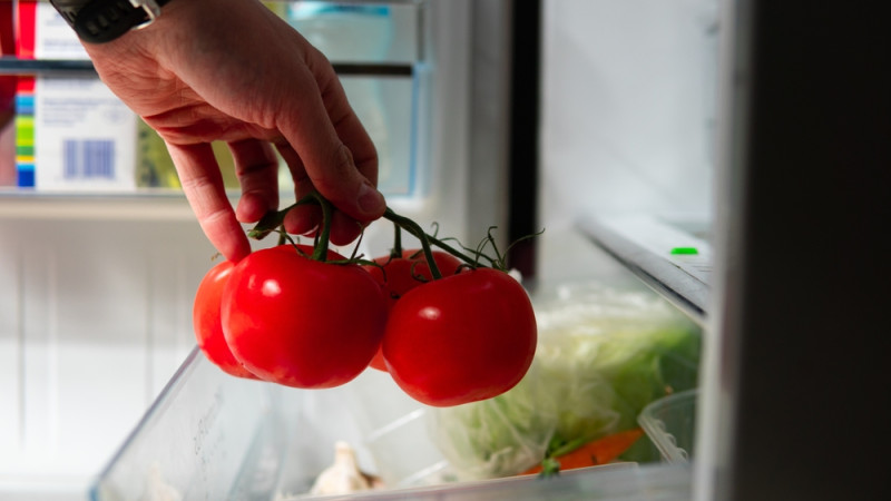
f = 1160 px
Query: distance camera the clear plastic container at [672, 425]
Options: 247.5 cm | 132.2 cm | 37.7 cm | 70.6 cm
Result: 70.6 cm
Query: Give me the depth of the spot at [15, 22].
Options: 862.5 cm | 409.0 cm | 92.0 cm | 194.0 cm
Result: 92.0 cm
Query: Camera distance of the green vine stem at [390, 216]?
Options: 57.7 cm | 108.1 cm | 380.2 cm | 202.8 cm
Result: 57.7 cm
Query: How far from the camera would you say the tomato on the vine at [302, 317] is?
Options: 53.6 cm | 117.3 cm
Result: 53.6 cm
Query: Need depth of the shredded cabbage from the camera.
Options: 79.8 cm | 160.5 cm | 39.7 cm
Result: 79.8 cm
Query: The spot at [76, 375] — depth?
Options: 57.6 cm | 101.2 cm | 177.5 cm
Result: 101.2 cm
